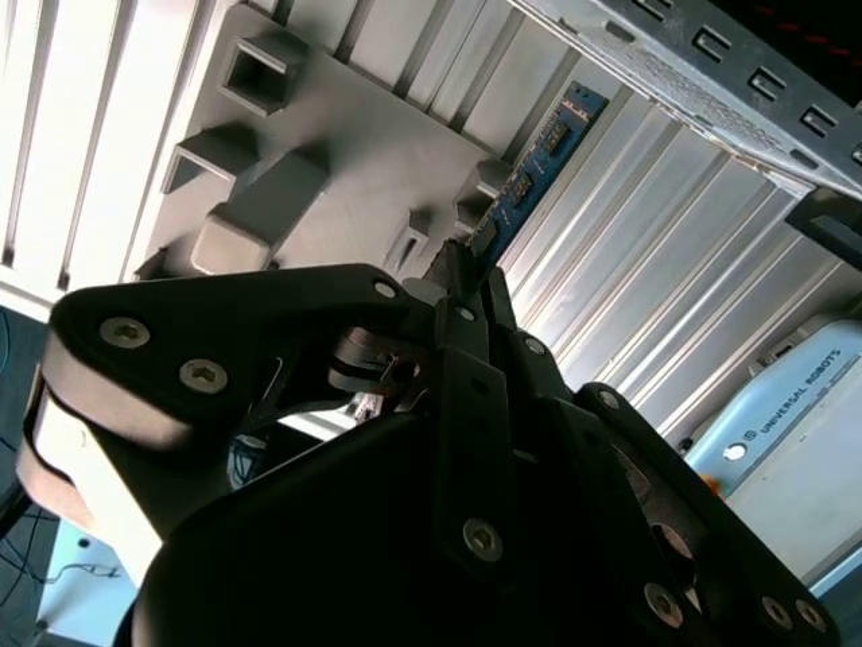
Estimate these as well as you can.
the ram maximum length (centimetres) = 5.5
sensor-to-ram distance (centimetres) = 15.1
